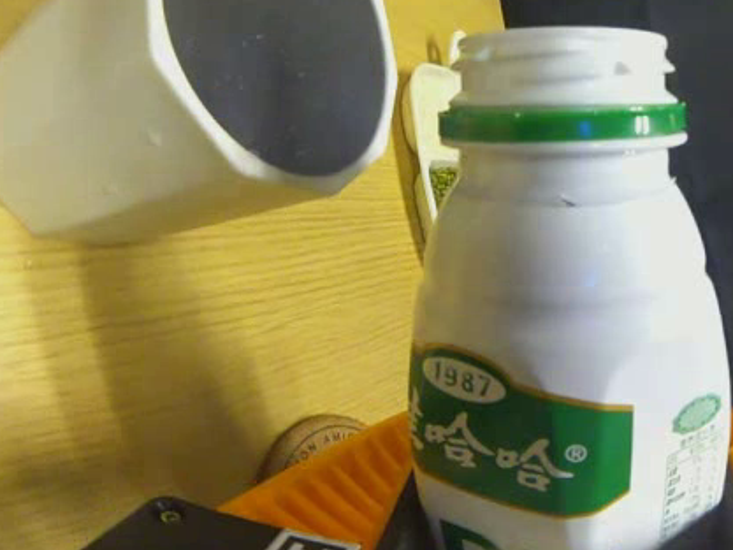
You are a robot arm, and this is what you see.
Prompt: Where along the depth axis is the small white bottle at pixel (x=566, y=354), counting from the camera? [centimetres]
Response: I'd estimate 7.7 centimetres.

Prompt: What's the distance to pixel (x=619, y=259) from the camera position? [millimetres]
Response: 75 millimetres.

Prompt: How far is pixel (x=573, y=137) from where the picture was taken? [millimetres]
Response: Roughly 73 millimetres.

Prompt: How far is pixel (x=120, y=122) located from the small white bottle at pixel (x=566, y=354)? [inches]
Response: The distance is about 3.7 inches.

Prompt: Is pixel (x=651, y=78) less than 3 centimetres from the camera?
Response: No

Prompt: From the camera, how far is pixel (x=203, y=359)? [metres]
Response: Its depth is about 0.229 metres.

